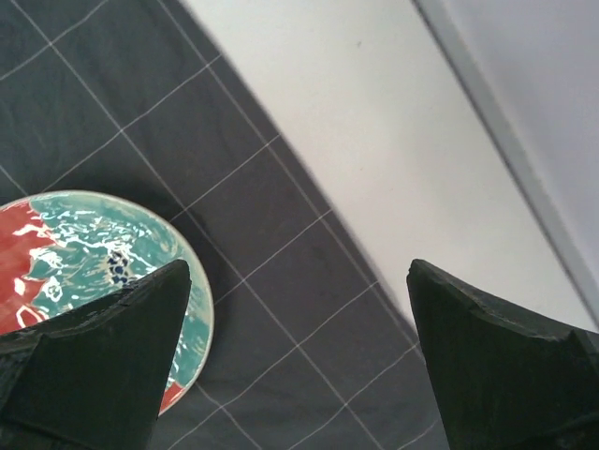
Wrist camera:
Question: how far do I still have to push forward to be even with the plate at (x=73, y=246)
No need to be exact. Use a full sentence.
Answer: The forward offset of the plate at (x=73, y=246) from the gripper's fingertips along the gripper's axis is 10 cm.

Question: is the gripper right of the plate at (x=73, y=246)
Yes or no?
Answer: yes

